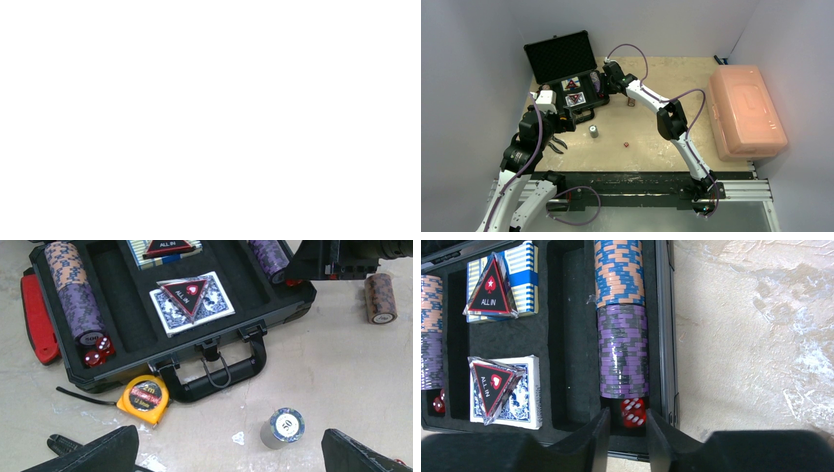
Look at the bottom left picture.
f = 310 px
The yellow tape measure at pixel (144, 398) — how far ahead of the fingertips along the approach axis? Tell me briefly. About 163 millimeters, forward only.
side-to-side offset of the yellow tape measure at pixel (144, 398) from fingertips
Tell me briefly. Just about 119 millimeters left.
